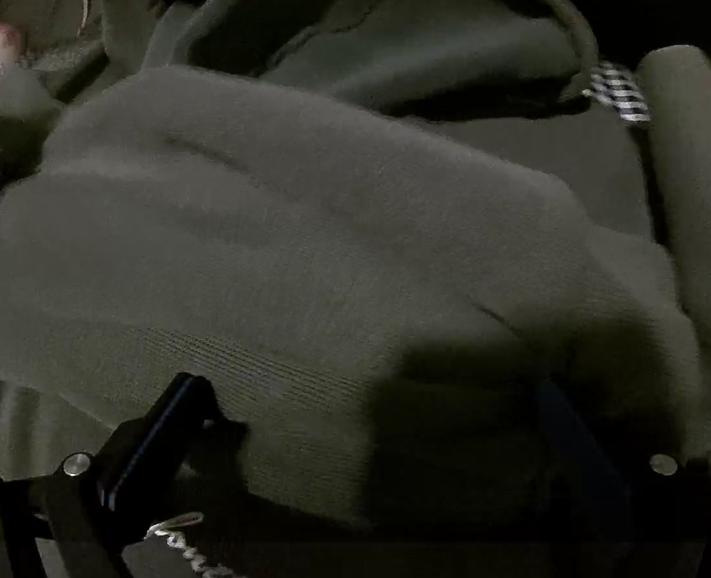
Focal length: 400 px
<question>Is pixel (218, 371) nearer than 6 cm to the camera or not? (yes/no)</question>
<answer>No.</answer>
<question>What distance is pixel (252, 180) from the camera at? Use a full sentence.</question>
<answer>Seen from the camera, pixel (252, 180) lies at a depth of 13.4 cm.</answer>
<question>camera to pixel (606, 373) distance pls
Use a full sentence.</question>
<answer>Pixel (606, 373) is at a depth of 9.8 cm.</answer>
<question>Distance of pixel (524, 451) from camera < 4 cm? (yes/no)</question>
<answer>No.</answer>
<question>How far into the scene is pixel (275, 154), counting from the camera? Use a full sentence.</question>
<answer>Looking through the camera, pixel (275, 154) is about 13.0 cm away.</answer>
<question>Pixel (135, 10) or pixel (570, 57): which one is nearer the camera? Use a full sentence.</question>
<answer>Between pixel (135, 10) and pixel (570, 57), the one more in the foreground is pixel (570, 57).</answer>
